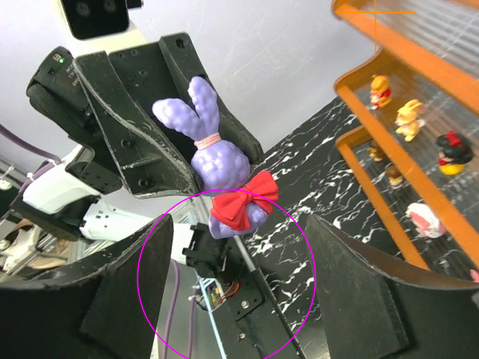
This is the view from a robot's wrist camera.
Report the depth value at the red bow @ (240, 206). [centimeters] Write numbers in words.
sixteen centimetres
